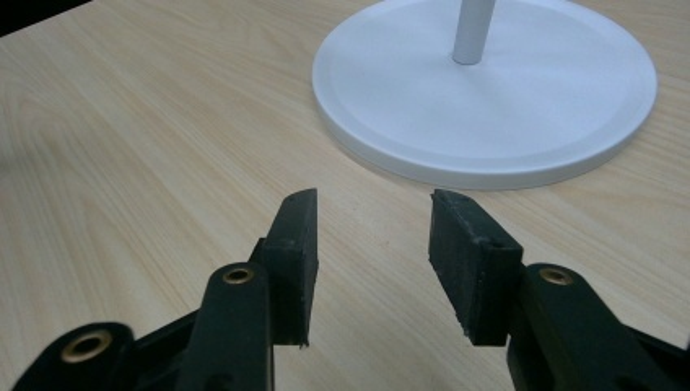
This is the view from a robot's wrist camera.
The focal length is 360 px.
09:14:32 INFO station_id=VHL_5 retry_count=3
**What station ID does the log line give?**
The station ID is VHL_5.

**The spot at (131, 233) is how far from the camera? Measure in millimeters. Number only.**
188

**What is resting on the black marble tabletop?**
The tabletop is pale wood grain, not black marble.

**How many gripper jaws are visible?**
There are two gripper jaws.

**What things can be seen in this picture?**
A round white base with a pole, a flat surface, and a dark gripper are in view.

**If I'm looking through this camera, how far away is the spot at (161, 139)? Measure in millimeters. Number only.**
234

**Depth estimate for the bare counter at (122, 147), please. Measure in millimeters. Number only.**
233

